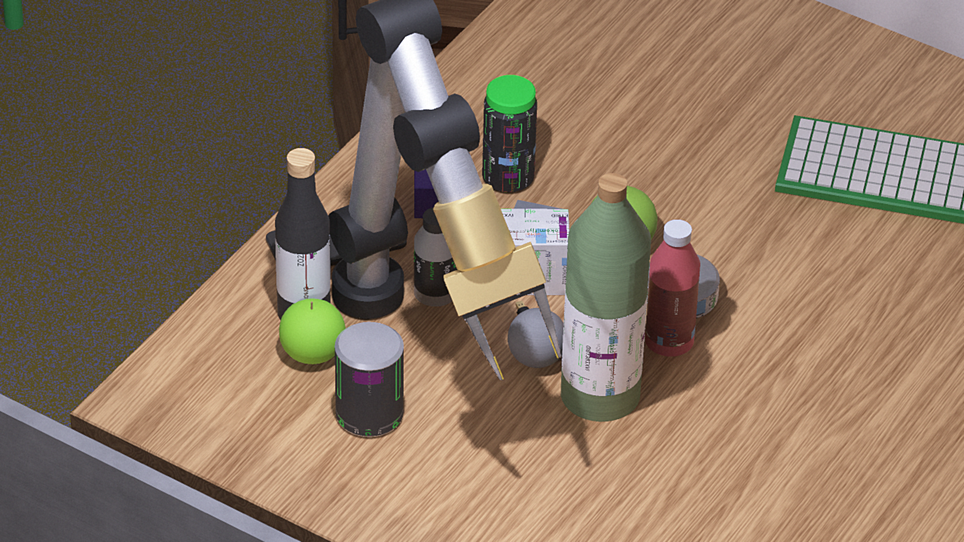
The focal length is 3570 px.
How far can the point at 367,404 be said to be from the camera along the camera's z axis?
151.09 inches

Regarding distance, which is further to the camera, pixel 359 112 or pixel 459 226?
pixel 359 112

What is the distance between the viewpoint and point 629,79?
4.329 m

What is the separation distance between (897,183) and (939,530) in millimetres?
537

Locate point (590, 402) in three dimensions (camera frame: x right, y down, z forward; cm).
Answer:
(11.8, 14.3, 388.3)

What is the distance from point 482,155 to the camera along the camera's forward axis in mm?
4221

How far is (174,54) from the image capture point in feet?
17.466

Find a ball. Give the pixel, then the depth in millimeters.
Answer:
(534, 339), 3914 millimeters

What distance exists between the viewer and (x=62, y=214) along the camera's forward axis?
5060 millimetres

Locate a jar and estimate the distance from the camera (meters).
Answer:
(509,133), 4.104 meters

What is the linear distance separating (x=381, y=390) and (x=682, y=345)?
36.4 cm

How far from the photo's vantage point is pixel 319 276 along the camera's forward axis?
12.964 feet

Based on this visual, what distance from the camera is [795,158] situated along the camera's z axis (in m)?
4.203

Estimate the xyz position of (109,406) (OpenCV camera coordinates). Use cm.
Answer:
(-40.8, 14.9, 390.3)

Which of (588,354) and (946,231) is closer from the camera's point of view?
(588,354)

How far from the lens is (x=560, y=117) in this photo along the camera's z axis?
14.025 ft

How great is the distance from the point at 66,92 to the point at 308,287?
139.5cm

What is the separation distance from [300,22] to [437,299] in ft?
4.725
